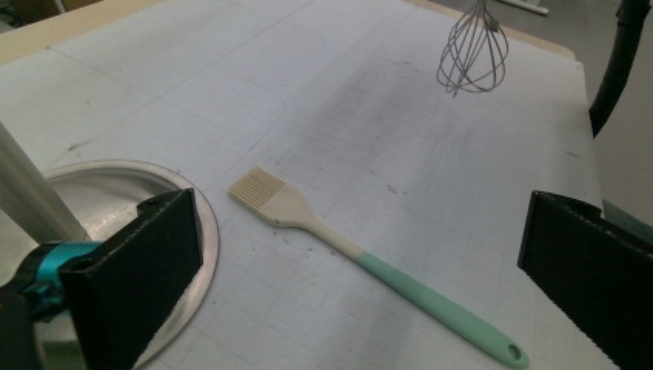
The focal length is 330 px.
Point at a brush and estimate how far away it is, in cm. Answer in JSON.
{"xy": [273, 199], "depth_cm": 22.3}
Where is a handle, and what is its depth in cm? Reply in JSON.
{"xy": [470, 327], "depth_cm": 18.6}
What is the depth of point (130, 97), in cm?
28.1
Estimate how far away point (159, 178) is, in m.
0.227
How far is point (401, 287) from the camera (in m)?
0.196
